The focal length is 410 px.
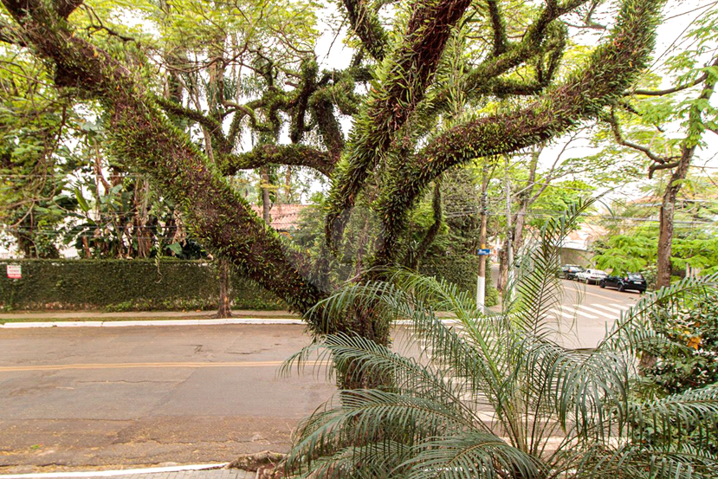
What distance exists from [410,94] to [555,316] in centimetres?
145

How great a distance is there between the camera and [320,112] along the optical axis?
3.75m

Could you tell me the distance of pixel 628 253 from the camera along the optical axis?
4867 mm

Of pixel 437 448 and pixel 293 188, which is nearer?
pixel 437 448

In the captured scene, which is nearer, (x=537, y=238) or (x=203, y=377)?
(x=537, y=238)

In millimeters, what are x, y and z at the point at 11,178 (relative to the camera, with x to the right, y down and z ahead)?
(-3496, -618, 3938)

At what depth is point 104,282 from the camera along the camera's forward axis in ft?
34.0

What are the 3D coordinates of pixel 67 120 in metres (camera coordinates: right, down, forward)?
(-2.68, -1.09, 3.65)

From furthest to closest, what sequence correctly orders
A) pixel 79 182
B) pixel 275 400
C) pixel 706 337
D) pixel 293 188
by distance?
pixel 79 182
pixel 275 400
pixel 293 188
pixel 706 337

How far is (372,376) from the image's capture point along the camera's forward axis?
8.38ft

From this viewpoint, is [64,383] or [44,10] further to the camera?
[64,383]

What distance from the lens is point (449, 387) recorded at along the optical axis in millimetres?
2119

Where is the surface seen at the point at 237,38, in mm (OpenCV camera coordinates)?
(-1410, -2316, 4744)

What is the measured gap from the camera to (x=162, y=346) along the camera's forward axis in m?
7.17

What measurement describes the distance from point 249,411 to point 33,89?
3.91 m

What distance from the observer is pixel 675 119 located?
3534 millimetres

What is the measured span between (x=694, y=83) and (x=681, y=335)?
189 cm

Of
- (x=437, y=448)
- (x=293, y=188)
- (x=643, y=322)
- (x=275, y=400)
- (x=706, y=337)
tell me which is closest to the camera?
(x=437, y=448)

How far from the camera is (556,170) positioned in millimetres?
6329

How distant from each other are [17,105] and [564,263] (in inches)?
181

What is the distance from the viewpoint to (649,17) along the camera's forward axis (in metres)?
2.38

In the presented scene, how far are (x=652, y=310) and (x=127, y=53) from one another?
3.88 metres

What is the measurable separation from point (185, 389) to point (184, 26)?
4.47 m
